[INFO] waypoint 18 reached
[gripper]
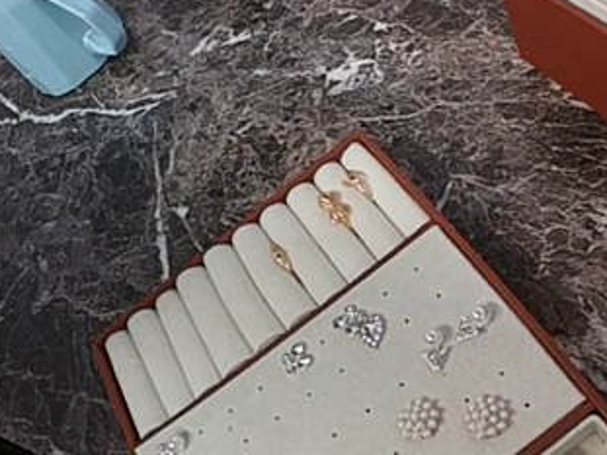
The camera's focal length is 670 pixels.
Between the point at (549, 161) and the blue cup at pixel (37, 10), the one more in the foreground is the point at (549, 161).
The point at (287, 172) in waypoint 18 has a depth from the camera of 32.6 centimeters.
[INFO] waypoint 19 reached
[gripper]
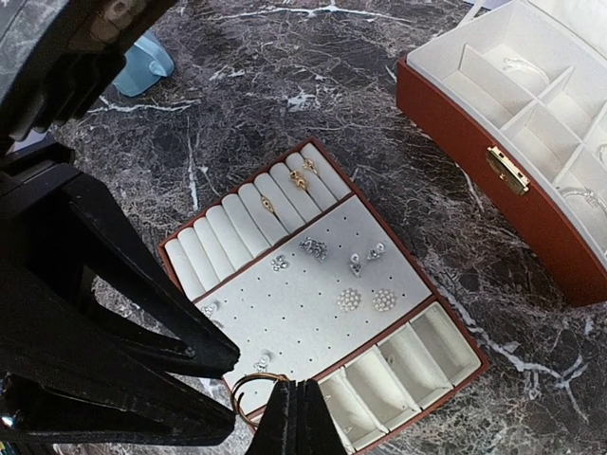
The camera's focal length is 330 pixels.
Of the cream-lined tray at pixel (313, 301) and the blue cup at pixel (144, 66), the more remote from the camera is the blue cup.
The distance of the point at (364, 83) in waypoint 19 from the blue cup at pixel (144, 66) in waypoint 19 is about 26.3 centimeters.
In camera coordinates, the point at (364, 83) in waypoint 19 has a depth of 28.8 centimeters.
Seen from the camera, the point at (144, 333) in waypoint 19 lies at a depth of 10.5 centimeters.
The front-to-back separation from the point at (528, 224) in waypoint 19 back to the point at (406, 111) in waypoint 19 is 6.7 centimeters.
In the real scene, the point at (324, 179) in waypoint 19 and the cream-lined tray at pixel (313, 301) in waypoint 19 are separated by 9.0 centimeters, point to point.
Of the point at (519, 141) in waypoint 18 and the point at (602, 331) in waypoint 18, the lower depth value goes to the point at (602, 331) in waypoint 18.
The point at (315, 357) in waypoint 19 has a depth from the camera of 19.7 centimeters.
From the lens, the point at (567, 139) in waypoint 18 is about 26.8 centimeters away.
